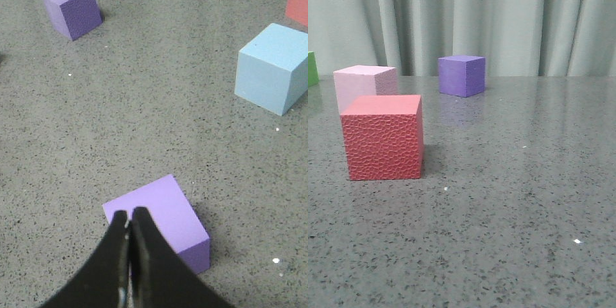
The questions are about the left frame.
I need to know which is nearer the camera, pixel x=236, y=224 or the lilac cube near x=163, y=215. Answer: Closer: the lilac cube near x=163, y=215
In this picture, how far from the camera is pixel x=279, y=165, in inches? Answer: It's about 13.0 in away.
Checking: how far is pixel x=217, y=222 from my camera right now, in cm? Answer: 30.3 cm.
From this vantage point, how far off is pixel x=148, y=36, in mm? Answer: About 487 mm from the camera.
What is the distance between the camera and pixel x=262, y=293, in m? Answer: It's 0.266 m away.
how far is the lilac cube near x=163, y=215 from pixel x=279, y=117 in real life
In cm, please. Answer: That's roughly 19.5 cm.
